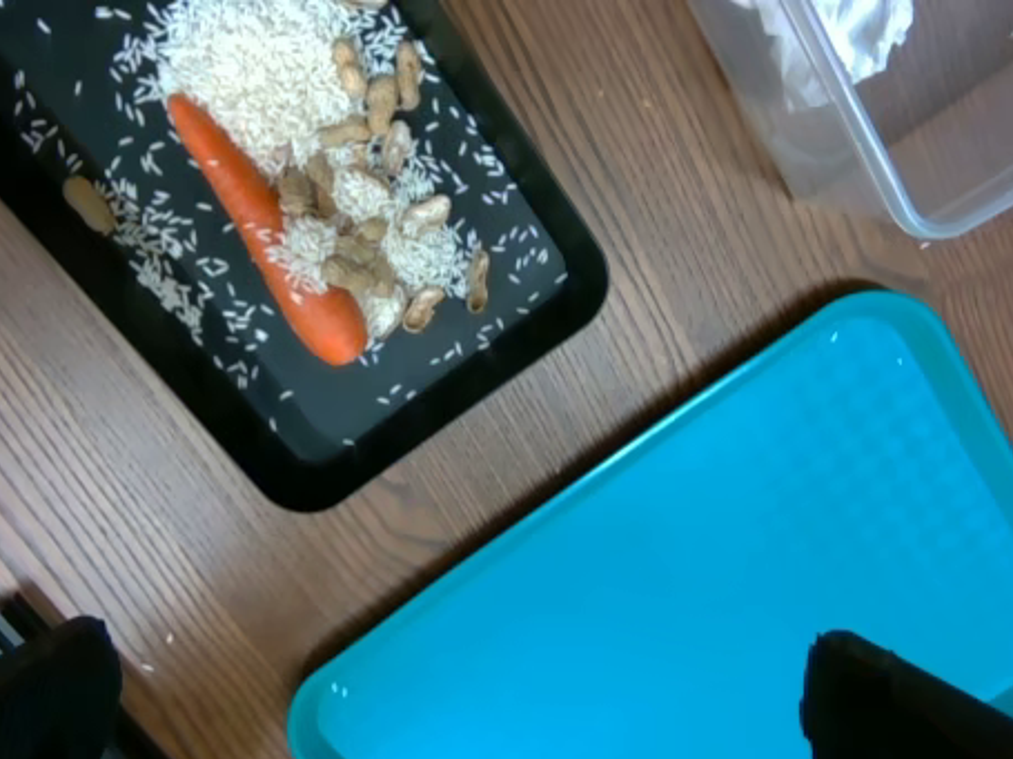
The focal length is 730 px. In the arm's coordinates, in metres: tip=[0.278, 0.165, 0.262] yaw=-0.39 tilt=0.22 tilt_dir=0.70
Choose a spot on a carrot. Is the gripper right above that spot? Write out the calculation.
Carrot: pixel (323, 314)
Where the gripper would land: (406, 331)
Error right in the picture ≈ -0.036 m
Error up in the picture ≈ 0.012 m
Picture right, in the arm's axes = (cos(yaw), sin(yaw)) = (cos(-0.39), sin(-0.39)) = (0.925, -0.380)
Picture up, in the arm's axes = (-sin(yaw), cos(yaw)) = (0.380, 0.925)
Move = error right × picture right + error up × picture up = -0.036 × (0.925, -0.380) + 0.012 × (0.380, 0.925) = (-0.029, 0.025) m
New position = tip + move = (0.278, 0.165) + (-0.029, 0.025) = (0.249, 0.190) m
Distance to move = √((-0.029)² + 0.025²) = 0.038 m
Lined up (within 0.02 m)? 0.038 ≥ 0.02, so no
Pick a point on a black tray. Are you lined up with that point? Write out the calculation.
Black tray: pixel (294, 452)
Where the gripper would land: (406, 331)
Error right in the picture ≈ -0.057 m
Error up in the picture ≈ -0.062 m
Picture right, in the arm's axes = (cos(yaw), sin(yaw)) = (cos(-0.39), sin(-0.39)) = (0.925, -0.380)
Picture up, in the arm's axes = (-sin(yaw), cos(yaw)) = (0.380, 0.925)
Move = error right × picture right + error up × picture up = -0.057 × (0.925, -0.380) + (-0.062) × (0.380, 0.925) = (-0.076, -0.036) m
New position = tip + move = (0.278, 0.165) + (-0.076, -0.036) = (0.202, 0.129) m
Distance to move = √((-0.076)² + (-0.036)²) = 0.084 m
Lined up (within 0.02 m)? 0.084 ≥ 0.02, so no
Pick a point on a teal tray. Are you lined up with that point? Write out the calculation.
Teal tray: pixel (820, 504)
Where the gripper would land: (406, 331)
Error right in the picture ≈ 0.226 m
Error up in the picture ≈ -0.098 m
Picture right, in the arm's axes = (cos(yaw), sin(yaw)) = (cos(-0.39), sin(-0.39)) = (0.925, -0.380)
Picture up, in the arm's axes = (-sin(yaw), cos(yaw)) = (0.380, 0.925)
Move = error right × picture right + error up × picture up = 0.226 × (0.925, -0.380) + (-0.098) × (0.380, 0.925) = (0.172, -0.177) m
New position = tip + move = (0.278, 0.165) + (0.172, -0.177) = (0.450, -0.012) m
Distance to move = √(0.172² + (-0.177)²) = 0.247 m
Lined up (within 0.02 m)? 0.247 ≥ 0.02, so no
